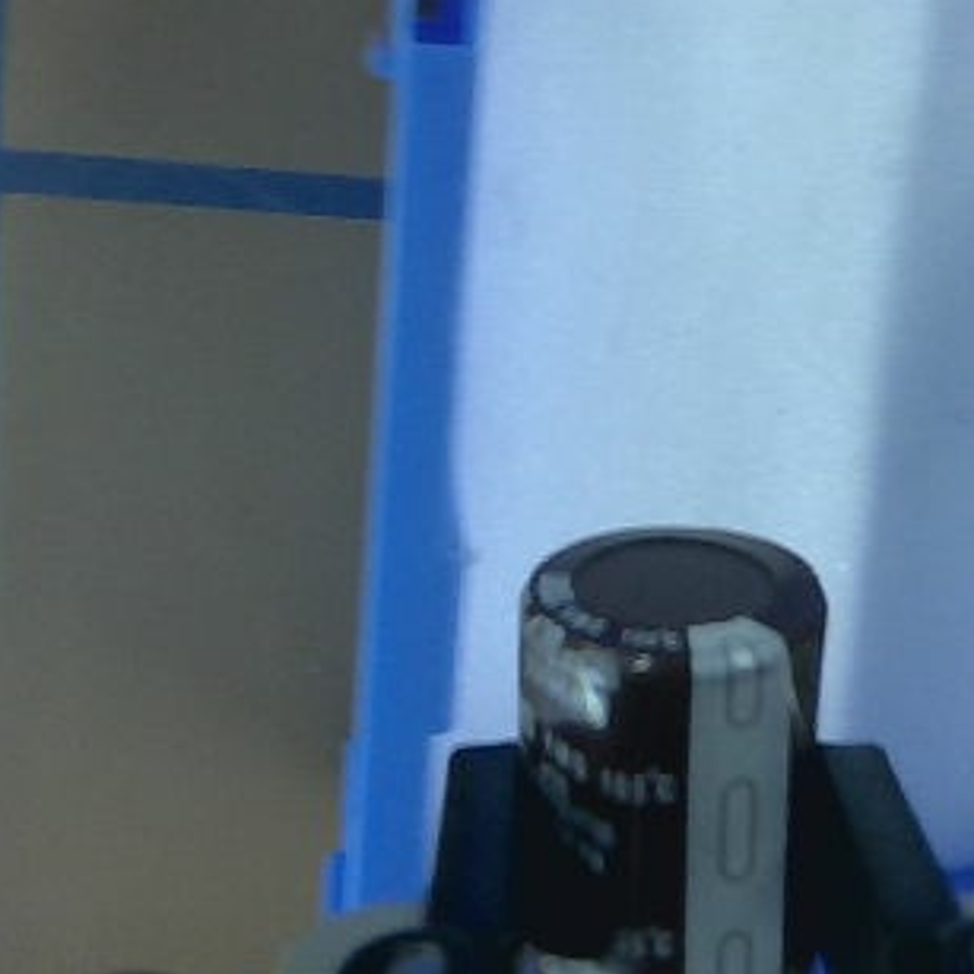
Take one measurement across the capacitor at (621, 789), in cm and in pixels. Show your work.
True size ≈ 2.6 cm
Edge pixels: (525, 789), (788, 789)
Size in pixels = 788 − 525 = 263 px
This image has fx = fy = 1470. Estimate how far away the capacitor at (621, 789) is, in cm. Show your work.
Depth = focal length × true size ÷ size in pixels = 1470 × 2.6 ÷ 263 = 14.5 cm
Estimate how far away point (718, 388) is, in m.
0.35
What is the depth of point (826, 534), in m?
0.36
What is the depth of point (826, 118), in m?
0.34
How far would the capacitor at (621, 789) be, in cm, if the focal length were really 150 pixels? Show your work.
Depth = focal length × true size ÷ size in pixels = 150 × 2.6 ÷ 263 = 1.5 cm
